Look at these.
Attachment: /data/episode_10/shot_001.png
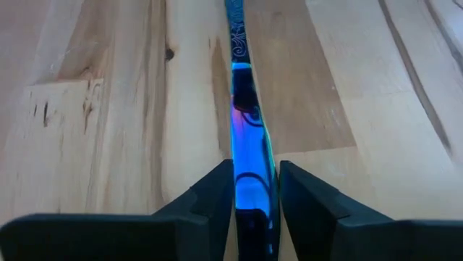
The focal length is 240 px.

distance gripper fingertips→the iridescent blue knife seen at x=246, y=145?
about 0.014 meters
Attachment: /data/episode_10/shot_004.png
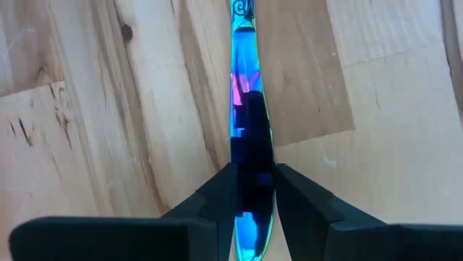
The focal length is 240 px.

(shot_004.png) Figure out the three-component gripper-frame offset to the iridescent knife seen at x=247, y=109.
left by 0.004 meters, up by 0.030 meters, forward by 0.005 meters
